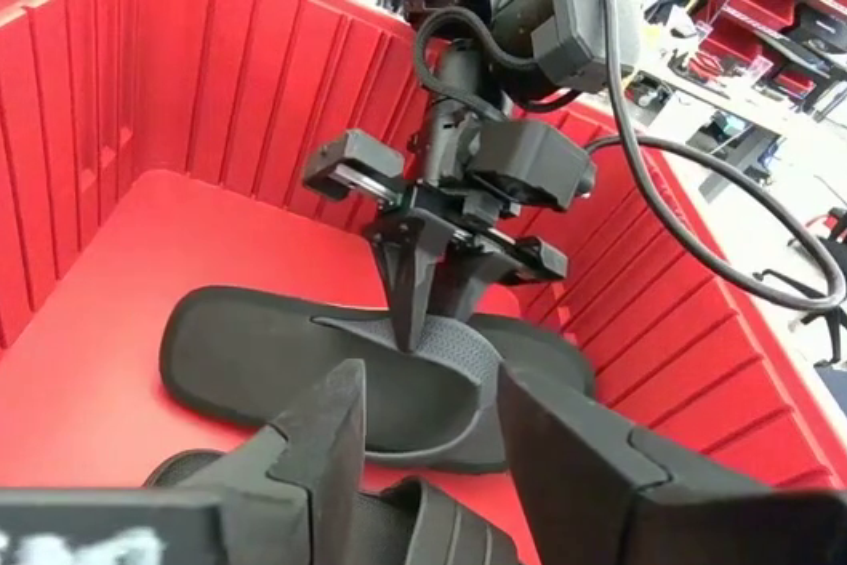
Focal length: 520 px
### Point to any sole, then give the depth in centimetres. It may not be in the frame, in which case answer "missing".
268,368, 32 cm

